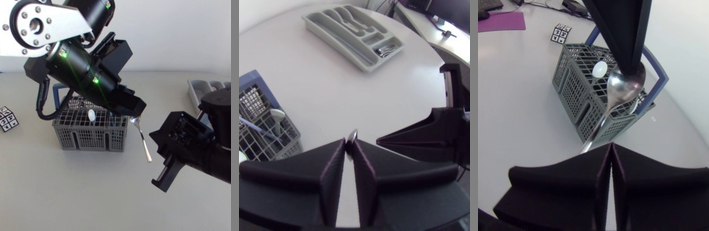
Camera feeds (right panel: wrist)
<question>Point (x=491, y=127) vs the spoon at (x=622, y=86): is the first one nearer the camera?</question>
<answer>No.</answer>
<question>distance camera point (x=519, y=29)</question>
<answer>Approximately 47.7 centimetres.</answer>
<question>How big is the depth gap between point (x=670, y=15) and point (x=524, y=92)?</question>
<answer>Around 20.3 centimetres, I think.</answer>
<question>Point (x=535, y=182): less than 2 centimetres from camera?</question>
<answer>No.</answer>
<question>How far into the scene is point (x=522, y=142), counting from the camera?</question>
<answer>26.6 centimetres or so.</answer>
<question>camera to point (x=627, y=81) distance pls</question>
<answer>Around 10.6 centimetres.</answer>
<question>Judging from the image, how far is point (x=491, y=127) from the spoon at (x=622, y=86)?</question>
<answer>About 27.7 centimetres apart.</answer>
